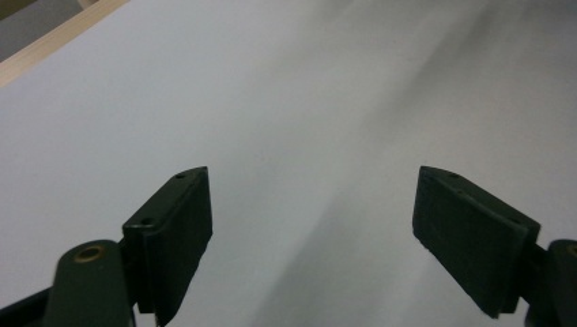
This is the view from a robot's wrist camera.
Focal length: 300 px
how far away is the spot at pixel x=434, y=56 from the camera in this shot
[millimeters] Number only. 227
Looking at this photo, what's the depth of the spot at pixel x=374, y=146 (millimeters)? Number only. 189
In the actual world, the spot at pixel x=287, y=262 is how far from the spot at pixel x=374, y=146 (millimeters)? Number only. 90
